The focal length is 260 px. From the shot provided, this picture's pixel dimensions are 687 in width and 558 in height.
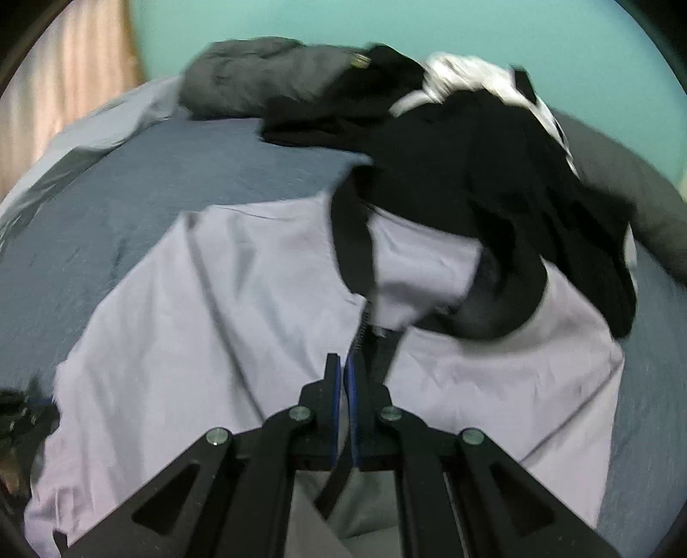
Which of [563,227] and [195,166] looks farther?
[195,166]

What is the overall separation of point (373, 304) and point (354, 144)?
0.327m

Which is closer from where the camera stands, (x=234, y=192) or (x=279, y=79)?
(x=234, y=192)

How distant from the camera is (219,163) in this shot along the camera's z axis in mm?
405

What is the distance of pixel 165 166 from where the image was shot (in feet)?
1.356

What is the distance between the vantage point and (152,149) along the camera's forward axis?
48.5cm

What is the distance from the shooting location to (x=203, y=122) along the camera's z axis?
1.871 ft

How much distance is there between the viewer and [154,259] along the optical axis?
21.1 centimetres

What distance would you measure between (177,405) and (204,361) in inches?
1.56

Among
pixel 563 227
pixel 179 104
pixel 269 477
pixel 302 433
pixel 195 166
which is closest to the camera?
pixel 269 477

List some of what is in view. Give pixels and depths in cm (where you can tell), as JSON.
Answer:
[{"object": "black garment", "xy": [493, 171]}, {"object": "collar", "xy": [350, 240], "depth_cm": 20.4}, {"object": "curtain", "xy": [64, 86]}]

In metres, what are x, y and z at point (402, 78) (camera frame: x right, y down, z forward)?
(0.111, -0.400, 0.362)

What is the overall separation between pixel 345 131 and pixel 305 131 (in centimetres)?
7.6

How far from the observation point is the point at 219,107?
504 millimetres

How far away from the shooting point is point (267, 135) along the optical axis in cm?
42.1

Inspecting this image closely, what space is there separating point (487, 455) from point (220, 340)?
175mm

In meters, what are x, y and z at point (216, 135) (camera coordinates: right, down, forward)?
(-0.303, -0.375, 0.496)

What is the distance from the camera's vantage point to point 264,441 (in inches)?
2.44
